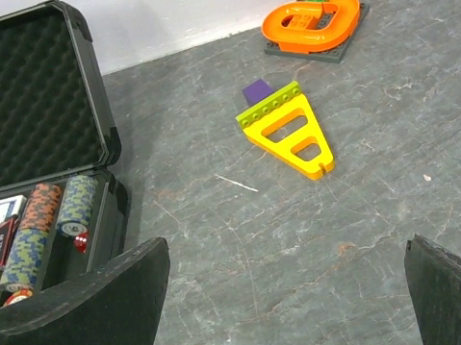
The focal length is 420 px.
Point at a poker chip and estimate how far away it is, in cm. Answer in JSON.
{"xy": [81, 185], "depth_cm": 50.0}
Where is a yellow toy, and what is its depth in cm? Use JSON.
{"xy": [285, 105], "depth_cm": 55.8}
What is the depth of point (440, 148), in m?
0.48
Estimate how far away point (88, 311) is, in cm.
9.0
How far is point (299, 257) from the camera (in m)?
0.45
